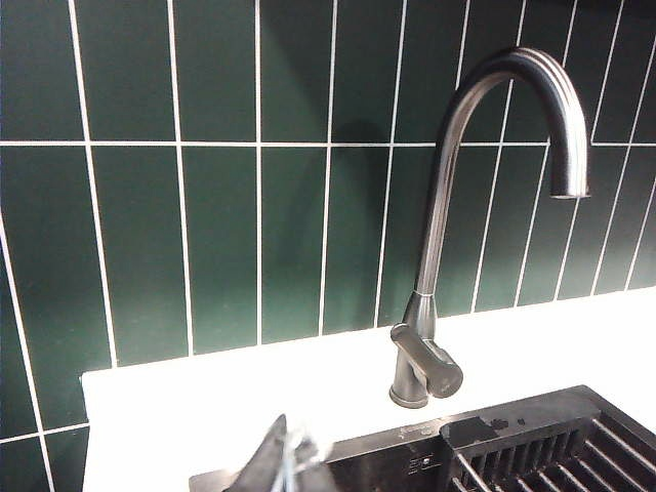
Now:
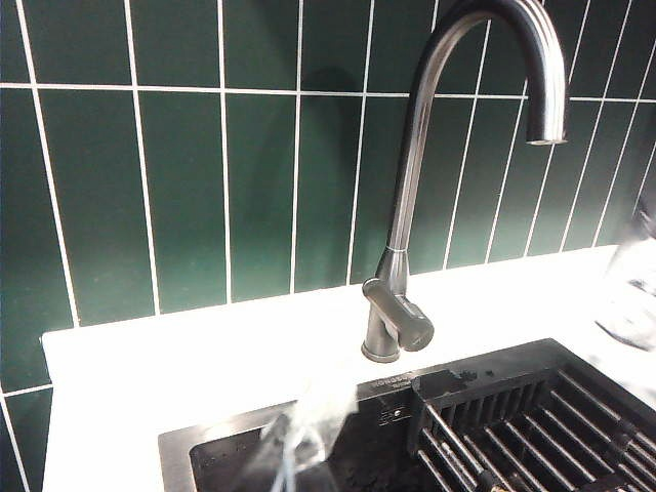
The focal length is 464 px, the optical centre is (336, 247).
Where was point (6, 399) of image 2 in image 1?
[45, 436]
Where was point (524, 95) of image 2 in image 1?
[548, 144]
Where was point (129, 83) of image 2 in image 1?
[173, 139]
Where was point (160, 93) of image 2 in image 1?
[201, 148]
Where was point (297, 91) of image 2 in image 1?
[328, 143]
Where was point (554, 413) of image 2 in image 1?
[588, 464]
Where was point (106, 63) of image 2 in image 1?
[153, 121]
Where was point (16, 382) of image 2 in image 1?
[56, 421]
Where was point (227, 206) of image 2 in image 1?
[259, 251]
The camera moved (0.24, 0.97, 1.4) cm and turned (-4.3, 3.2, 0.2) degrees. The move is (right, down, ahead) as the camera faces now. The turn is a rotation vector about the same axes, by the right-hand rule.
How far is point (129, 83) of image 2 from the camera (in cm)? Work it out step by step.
In image 1: (173, 139)
Lens distortion: small
Without the rotation = (173, 139) rotated by (4.3, -3.2, -0.2) degrees = (139, 99)
Parallax in y = 99 − 83 = 16 px
Pixels from centre = 99 − 247 = -148 px
Depth = (focal length × move down − pixels from centre × move ahead) / parallax = (464 × 0.97 − (-148) × 1.4) / 16 = (450.08 − (-207.2)) / 16 = 657.28 / 16 = 41.1 cm
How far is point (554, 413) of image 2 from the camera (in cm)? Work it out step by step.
In image 1: (588, 464)
Lens distortion: small
Without the rotation = (588, 464) rotated by (4.3, -3.2, -0.2) degrees = (549, 417)
Parallax in x = 549 − 554 = -5 px, too small to triangulate
Depth by eye ≈ 58.1 cm
